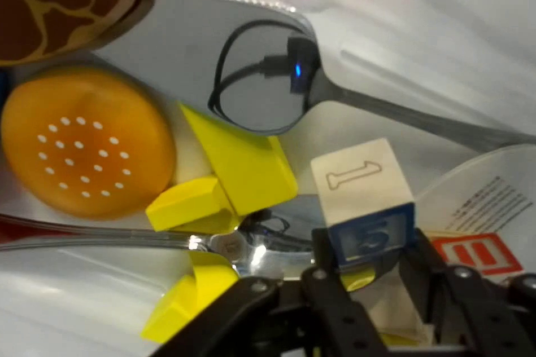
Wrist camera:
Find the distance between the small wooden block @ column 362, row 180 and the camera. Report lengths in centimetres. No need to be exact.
About 14 centimetres.

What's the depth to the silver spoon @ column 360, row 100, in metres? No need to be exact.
About 0.18 metres.

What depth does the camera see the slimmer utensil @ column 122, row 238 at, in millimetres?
About 209 millimetres.

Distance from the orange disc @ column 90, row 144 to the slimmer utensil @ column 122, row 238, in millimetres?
About 56 millimetres.

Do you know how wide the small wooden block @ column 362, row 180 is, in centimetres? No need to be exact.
About 3 centimetres.

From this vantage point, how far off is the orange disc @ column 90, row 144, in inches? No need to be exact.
About 7 inches.

